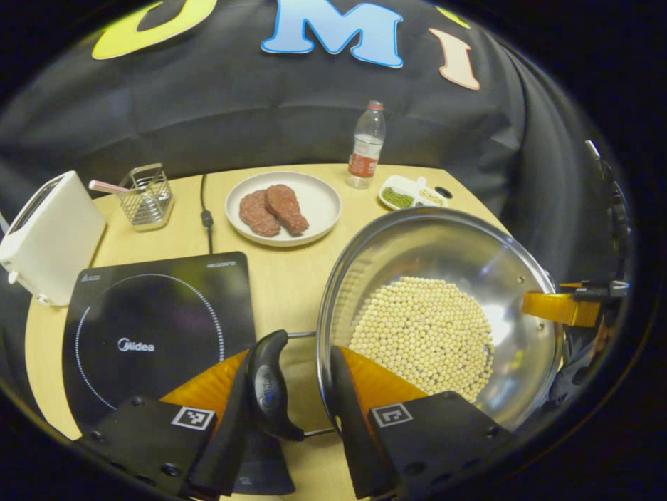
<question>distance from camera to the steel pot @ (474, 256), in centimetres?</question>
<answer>24.2 cm</answer>
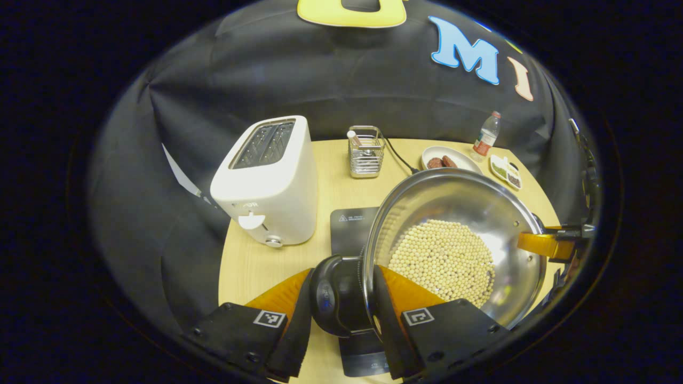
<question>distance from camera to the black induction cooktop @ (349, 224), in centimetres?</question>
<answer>26.8 cm</answer>
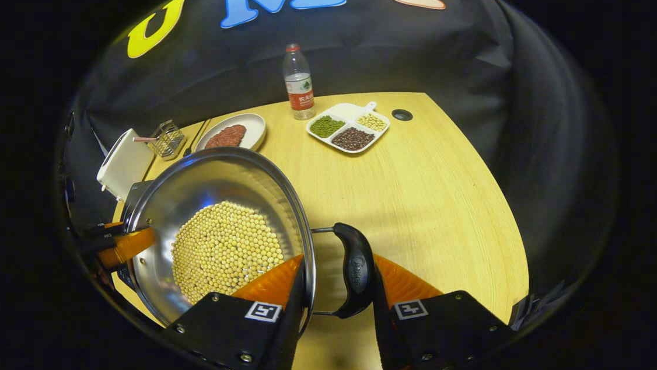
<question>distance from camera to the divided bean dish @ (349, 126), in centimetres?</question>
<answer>40.0 cm</answer>
